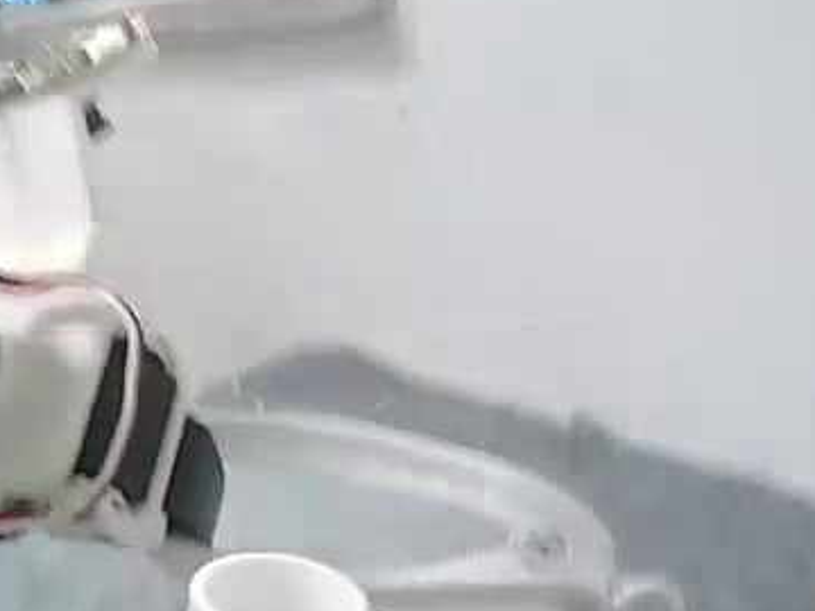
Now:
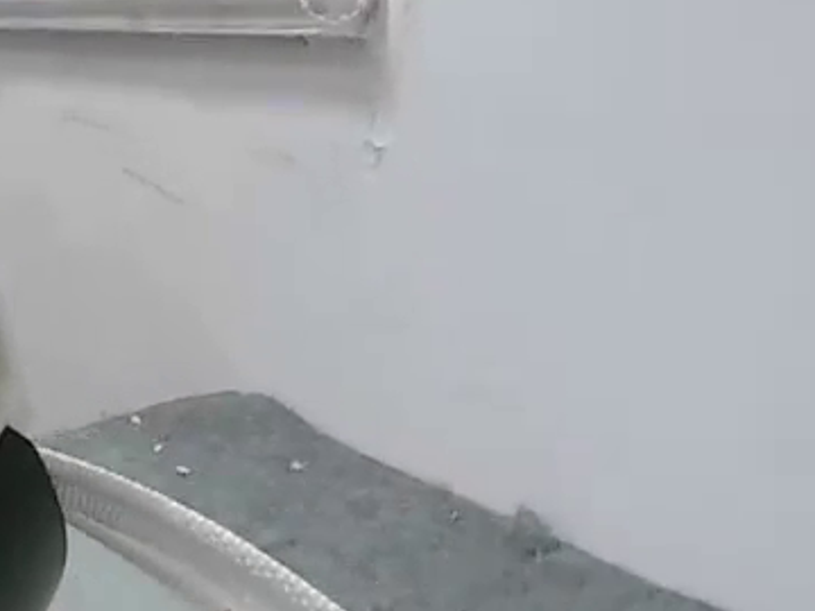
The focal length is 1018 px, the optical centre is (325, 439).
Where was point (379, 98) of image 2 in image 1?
[400, 65]
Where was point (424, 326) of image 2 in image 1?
[470, 263]
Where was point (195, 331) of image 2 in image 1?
[271, 292]
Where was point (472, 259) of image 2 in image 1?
[502, 197]
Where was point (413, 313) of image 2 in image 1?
[458, 252]
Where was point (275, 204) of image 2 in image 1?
[324, 171]
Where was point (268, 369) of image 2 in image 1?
[340, 318]
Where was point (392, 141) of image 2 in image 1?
[418, 101]
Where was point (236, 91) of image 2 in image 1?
[275, 73]
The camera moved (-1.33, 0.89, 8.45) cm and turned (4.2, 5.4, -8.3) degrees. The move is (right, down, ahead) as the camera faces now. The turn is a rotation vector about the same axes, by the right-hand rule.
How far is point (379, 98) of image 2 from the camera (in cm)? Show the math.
In image 1: (400, 65)
Lens distortion: small
With the camera's turn undone = (400, 65) rotated by (-4.2, -5.4, 8.3) degrees = (350, 156)
Parallax in y = 156 - 98 = 58 px
Pixels from centre = 156 - 439 = -283 px
Depth = (focal length * move down - pixels from centre * move ahead) / parallax = (1018 * 0.89 - (-283) * 8.45) / 58 = (906.02 - (-2391.35)) / 58 = 3297.37 / 58 = 56.9 cm
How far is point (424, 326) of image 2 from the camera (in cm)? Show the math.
In image 1: (470, 263)
Lens distortion: small
With the camera's turn undone = (470, 263) rotated by (-4.2, -5.4, 8.3) degrees = (391, 356)
Parallax in x = 391 - 424 = -33 px
Pixels from centre = 391 - 325 = 66 px
Depth = (focal length * move right - pixels from centre * move ahead) / parallax = (1018 * (-1.33) - 66 * 8.45) / (-33) = (-1353.94 - 557.7) / (-33) = -1911.64 / (-33) = 57.9 cm
